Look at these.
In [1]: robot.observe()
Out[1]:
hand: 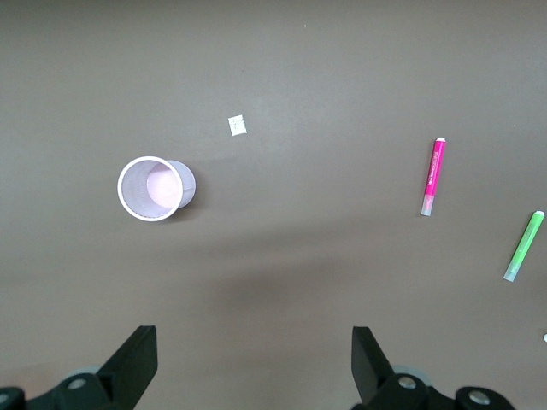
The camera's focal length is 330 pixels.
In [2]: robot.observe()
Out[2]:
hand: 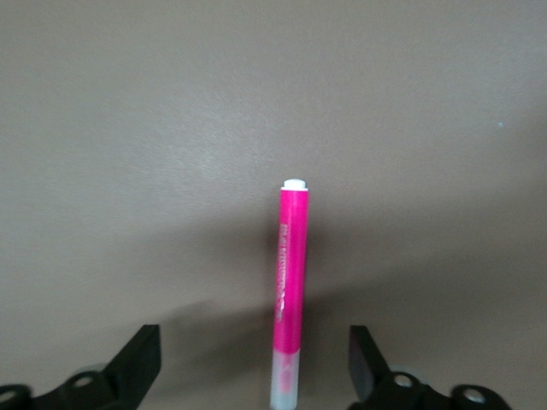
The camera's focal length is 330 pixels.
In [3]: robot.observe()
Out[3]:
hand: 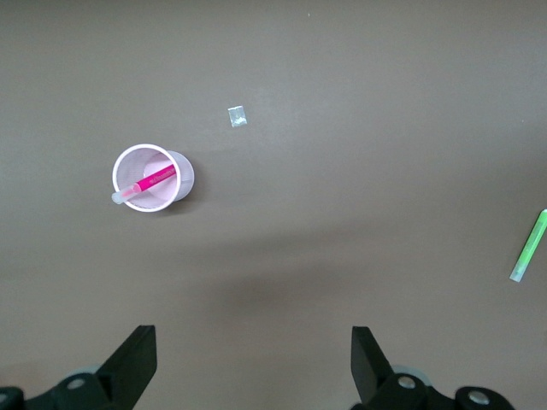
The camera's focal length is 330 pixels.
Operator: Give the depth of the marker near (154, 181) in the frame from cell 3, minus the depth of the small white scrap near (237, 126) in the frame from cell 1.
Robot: -3.0 inches.
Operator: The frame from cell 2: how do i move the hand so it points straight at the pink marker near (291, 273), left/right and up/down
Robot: 0.7 inches right / 1.1 inches up.
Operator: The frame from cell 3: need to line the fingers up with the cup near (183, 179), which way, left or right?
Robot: Left.
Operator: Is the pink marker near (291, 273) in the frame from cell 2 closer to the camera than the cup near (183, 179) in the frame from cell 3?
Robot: Yep.
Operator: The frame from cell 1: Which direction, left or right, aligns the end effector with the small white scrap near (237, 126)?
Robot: Left.
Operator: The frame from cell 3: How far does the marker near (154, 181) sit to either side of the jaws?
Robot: 6.3 inches left.
